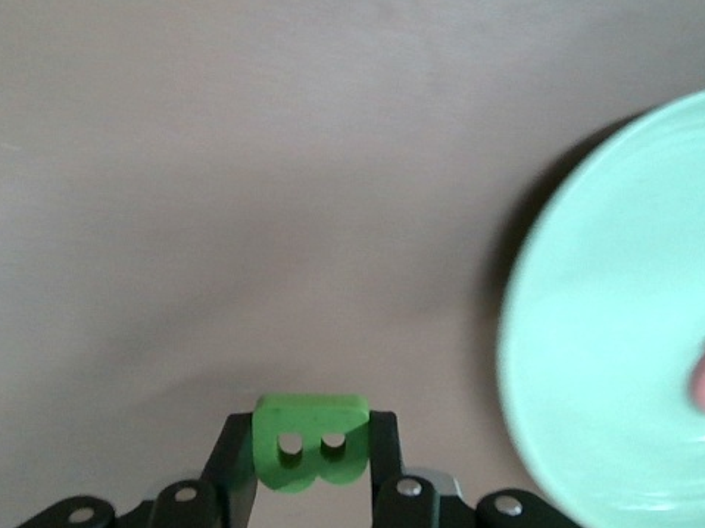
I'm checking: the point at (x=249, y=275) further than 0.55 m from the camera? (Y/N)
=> N
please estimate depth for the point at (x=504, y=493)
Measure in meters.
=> Roughly 0.113 m from the viewpoint.
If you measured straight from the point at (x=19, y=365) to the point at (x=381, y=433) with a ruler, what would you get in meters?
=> 0.166 m or so.
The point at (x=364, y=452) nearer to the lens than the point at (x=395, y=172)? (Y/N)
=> Y
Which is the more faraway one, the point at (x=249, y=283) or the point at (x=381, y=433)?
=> Probably the point at (x=249, y=283).
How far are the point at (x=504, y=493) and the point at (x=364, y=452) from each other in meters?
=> It comes to 0.049 m.
